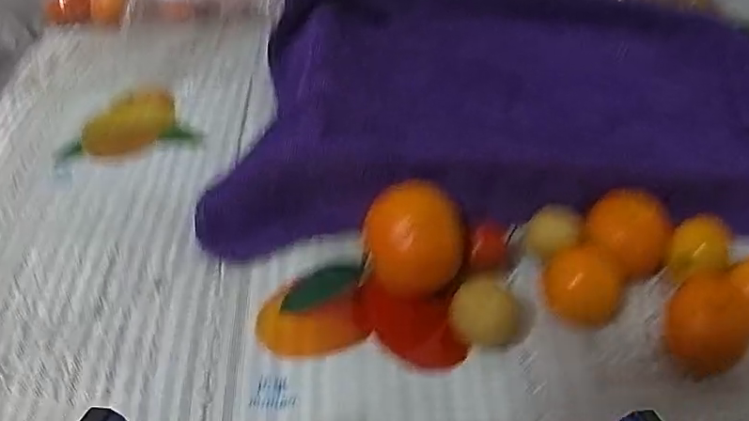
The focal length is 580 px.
Input: Real-world size check: the small round brownish-green fruit located at (x=483, y=308) or the orange fruit located at (x=415, y=231), which is smaller?
Output: the small round brownish-green fruit
Input: Up or down in the image: which way must the purple towel located at (x=524, y=100) move to reach the small round brownish-green fruit located at (x=483, y=308)?
Output: down
Input: To put the orange fruit located at (x=415, y=231) at the purple towel located at (x=524, y=100), which way in the frame must it move? Answer with up or down.
Output: up
Input: Seen from the camera, does the purple towel located at (x=524, y=100) have to move closer or farther to get over to the small round brownish-green fruit located at (x=483, y=308)?
Output: closer
Input: The camera is staying still. Which way should the purple towel located at (x=524, y=100) move so it's centred from side to side in the photo?
Output: left
Input: The orange fruit located at (x=415, y=231) is fixed in place. Closer to the camera or farther from it: which way does the purple towel located at (x=524, y=100) have to go to reach it?
Output: closer
